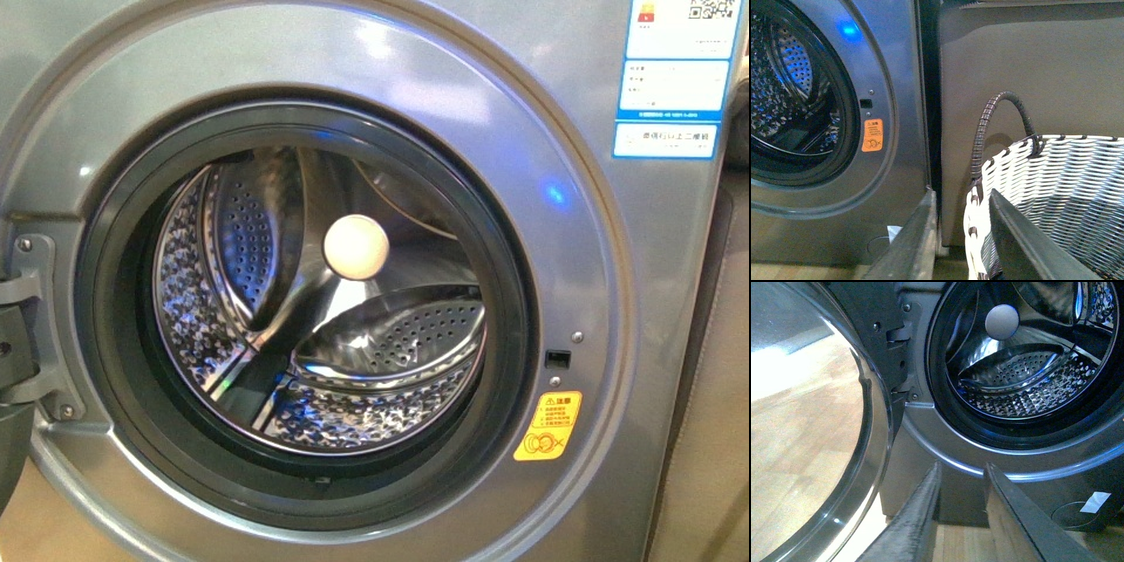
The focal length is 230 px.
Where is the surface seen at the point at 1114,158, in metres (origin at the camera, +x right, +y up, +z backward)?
(0.260, -0.024, -0.338)

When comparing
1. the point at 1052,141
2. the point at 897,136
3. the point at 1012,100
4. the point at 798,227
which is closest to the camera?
the point at 1012,100

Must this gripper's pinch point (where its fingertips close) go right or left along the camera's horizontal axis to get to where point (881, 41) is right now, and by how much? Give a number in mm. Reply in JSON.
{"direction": "left", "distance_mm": 82}

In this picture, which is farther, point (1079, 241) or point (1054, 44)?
point (1079, 241)

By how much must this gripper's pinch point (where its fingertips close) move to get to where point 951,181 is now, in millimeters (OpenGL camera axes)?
(18, -51, -342)

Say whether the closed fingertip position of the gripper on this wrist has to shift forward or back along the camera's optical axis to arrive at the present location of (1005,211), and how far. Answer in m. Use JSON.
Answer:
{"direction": "back", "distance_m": 0.019}

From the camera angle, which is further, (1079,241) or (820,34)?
(1079,241)

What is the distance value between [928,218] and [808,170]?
0.45 metres

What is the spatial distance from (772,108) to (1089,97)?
891 millimetres

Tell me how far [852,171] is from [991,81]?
290 millimetres

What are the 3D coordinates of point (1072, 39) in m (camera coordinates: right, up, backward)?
(0.177, 0.135, -0.301)

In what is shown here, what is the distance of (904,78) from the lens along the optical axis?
0.33m

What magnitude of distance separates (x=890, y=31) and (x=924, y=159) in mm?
205

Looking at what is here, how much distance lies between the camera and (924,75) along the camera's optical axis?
1.174ft

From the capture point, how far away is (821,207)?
1.597 ft

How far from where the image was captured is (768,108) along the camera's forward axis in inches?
30.12

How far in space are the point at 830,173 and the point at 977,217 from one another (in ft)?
1.11

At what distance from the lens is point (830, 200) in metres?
0.47

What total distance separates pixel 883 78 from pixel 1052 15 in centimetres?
23.7

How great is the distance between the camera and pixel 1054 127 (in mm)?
364

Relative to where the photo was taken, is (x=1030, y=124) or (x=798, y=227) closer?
(x=1030, y=124)

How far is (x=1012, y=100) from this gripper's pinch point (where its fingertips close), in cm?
21.0

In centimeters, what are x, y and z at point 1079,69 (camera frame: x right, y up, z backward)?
(19.6, 10.2, -31.8)

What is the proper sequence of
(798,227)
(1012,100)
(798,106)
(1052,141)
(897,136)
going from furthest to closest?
(798,106)
(798,227)
(897,136)
(1052,141)
(1012,100)

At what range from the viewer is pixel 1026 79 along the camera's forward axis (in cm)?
33.2

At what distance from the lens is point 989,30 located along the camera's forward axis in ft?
1.01

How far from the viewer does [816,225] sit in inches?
20.20
